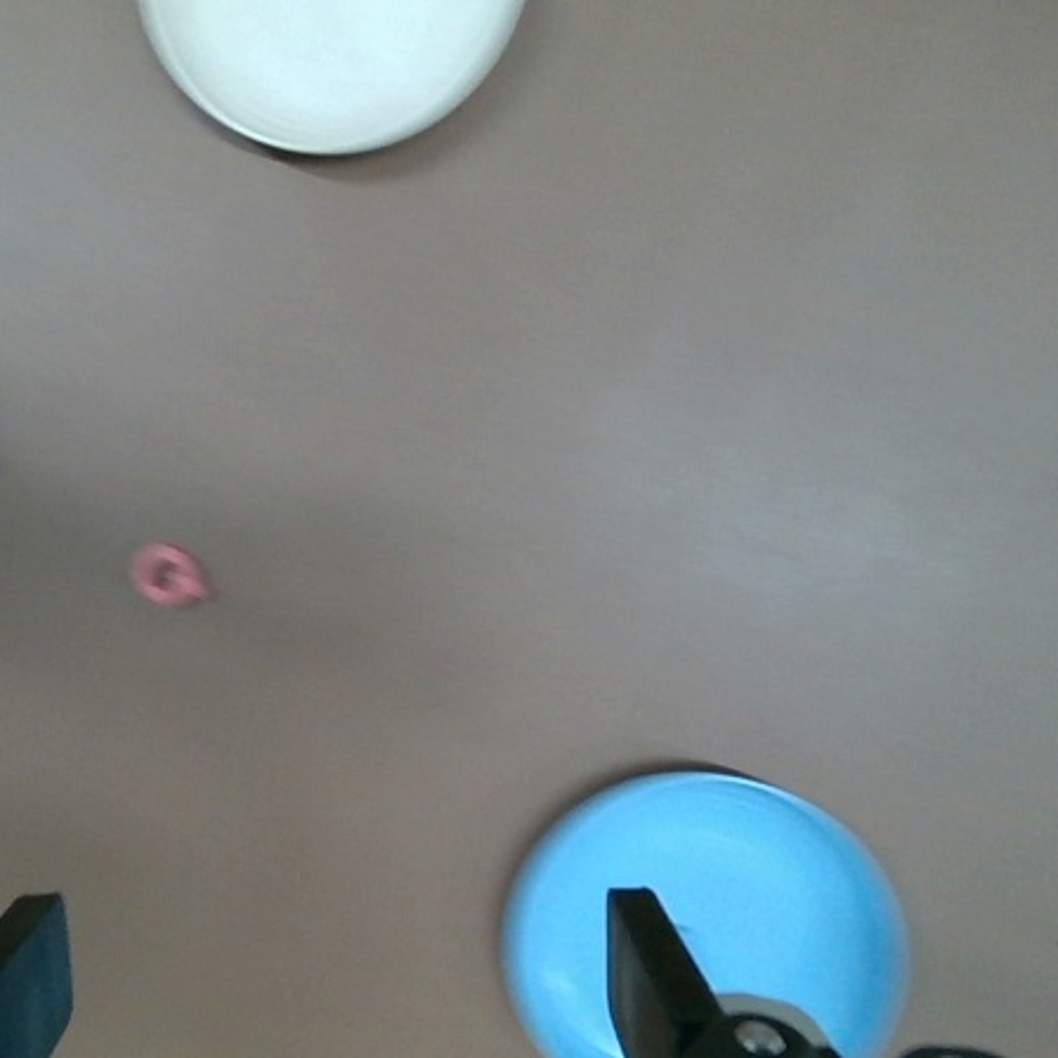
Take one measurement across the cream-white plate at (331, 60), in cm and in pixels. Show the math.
True span ~ 16.4 cm
Edge pixels: (171, 79), (485, 79)
Span in the image = 485 - 171 = 314 px
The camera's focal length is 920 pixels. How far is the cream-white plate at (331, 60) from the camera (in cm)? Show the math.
Distance from the camera = focal length * true span / span in the image = 920 * 16.4 / 314 = 48.1 cm
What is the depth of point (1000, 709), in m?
0.474
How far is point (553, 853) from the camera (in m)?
0.484
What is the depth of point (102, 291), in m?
0.509
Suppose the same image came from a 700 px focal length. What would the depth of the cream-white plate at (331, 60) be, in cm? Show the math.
Distance from the camera = focal length * true span / span in the image = 700 * 16.4 / 314 = 36.6 cm
